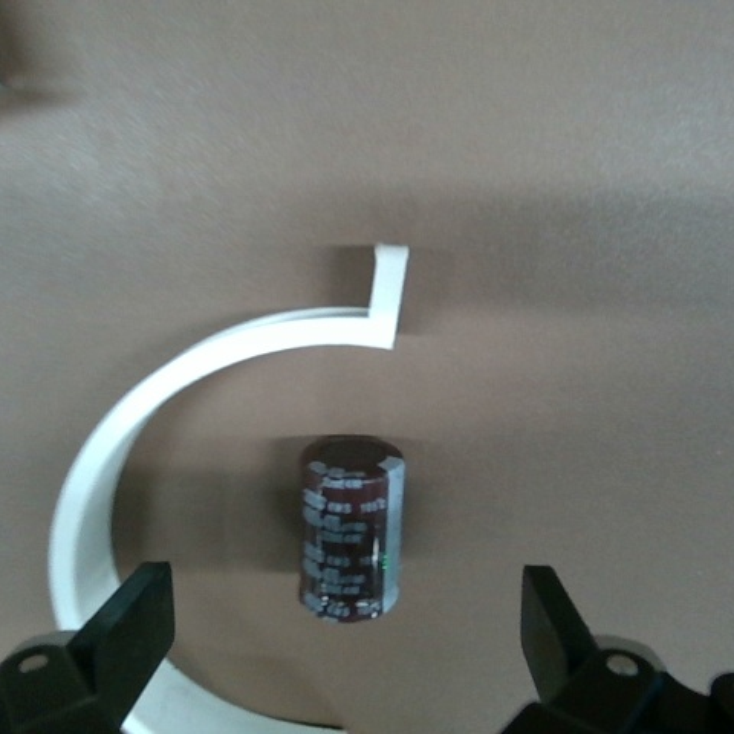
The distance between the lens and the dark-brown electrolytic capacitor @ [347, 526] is 16.0 cm.
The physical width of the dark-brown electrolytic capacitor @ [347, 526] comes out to 2.8 cm.
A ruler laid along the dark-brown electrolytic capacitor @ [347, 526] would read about 5.4 cm.
